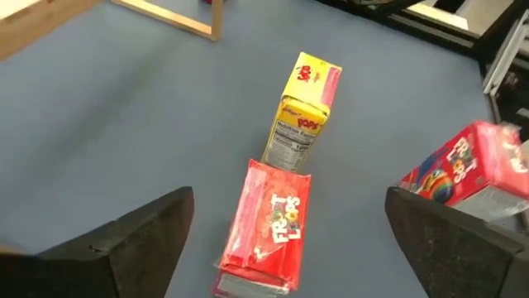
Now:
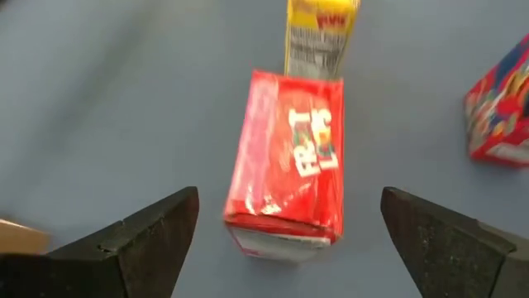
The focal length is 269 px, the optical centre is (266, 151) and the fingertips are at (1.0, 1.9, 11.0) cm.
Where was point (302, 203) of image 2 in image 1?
[273, 261]
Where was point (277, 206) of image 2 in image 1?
[256, 261]
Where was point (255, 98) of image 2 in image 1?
[249, 180]
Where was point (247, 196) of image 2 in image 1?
[237, 252]
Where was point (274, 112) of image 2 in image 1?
[261, 194]
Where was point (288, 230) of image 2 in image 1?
[262, 280]
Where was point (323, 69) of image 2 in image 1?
[296, 151]
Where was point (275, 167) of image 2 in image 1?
[258, 234]
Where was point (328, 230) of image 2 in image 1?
[288, 282]
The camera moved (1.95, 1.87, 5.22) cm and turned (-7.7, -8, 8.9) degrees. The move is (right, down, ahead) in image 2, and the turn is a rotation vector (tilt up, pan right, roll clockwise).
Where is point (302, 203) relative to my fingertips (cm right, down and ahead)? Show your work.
Match in image 1: (273, 261)
Lens distortion: small
With the camera's turn undone = (273, 261) rotated by (7.7, 8, -8.9) degrees = (324, 217)
Disparity in x = 324 - 302 = 22 px
Pixels from centre = 324 - 266 = 58 px
Depth = (focal length * move right - pixels from centre * move ahead) / disparity = (269 * 1.95 - 58 * 5.22) / 22 = (524.55 - 302.76) / 22 = 221.79 / 22 = 10.1 cm
Right of the camera = (x - centre x) * depth / focal length = (302 - 266) * 10.1 / 269 = 1.4 cm
Down from the camera = (y - centre y) * depth / focal length = (203 - 151) * 10.1 / 269 = 2.0 cm
Offset = (right, down, depth) - fingertips = (1.4, 2.0, 10.1) - (1.0, 1.9, 11.0) = (0.4, 0.1, -0.9) cm
Would closing now pinch that exact spot? yes
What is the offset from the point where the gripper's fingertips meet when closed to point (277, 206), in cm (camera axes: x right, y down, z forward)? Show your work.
Match in image 1: (256, 261)
Lens distortion: small
With the camera's turn undone = (256, 261) rotated by (7.7, 8, -8.9) degrees = (307, 219)
Disparity in x = 307 - 277 = 30 px
Pixels from centre = 307 - 266 = 41 px
Depth = (focal length * move right - pixels from centre * move ahead) / disparity = (269 * 1.95 - 41 * 5.22) / 30 = (524.55 - 214.02) / 30 = 310.53 / 30 = 10.4 cm
Right of the camera = (x - centre x) * depth / focal length = (277 - 266) * 10.4 / 269 = 0.4 cm
Down from the camera = (y - centre y) * depth / focal length = (206 - 151) * 10.4 / 269 = 2.1 cm
Offset = (right, down, depth) - fingertips = (0.4, 2.1, 10.4) - (1.0, 1.9, 11.0) = (-0.6, 0.2, -0.6) cm
Would closing now pinch that exact spot? yes
